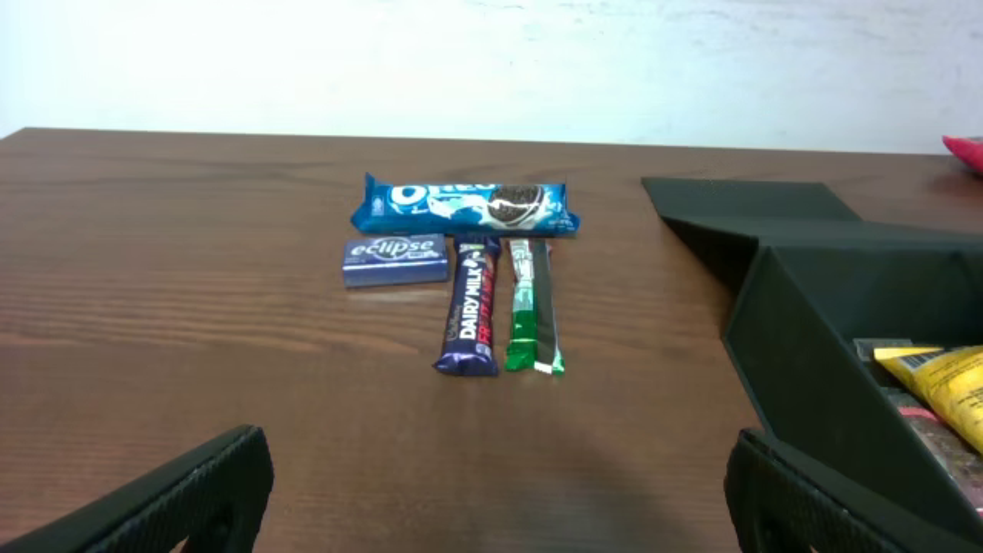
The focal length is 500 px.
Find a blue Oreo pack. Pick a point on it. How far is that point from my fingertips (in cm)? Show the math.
Where the fingertips would meet: at (490, 454), depth ≈ 9.5 cm
Blue Oreo pack: at (519, 209), depth ≈ 40.9 cm
Ahead = object depth - fingertip depth = 40.9 - 9.5 = 31.4 cm
Right of the fingertips ≈ 2.1 cm
Down from the fingertips ≈ -8.9 cm
Total distance = sqrt(ahead^2 + right^2 + down^2) = sqrt(31.4^2 + 2.1^2 + (-8.9)^2) = 32.7 cm
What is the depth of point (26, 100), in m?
0.610
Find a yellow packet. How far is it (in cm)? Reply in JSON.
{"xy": [940, 374], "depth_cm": 29.6}
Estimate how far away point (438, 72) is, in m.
0.591
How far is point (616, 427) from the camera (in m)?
0.290
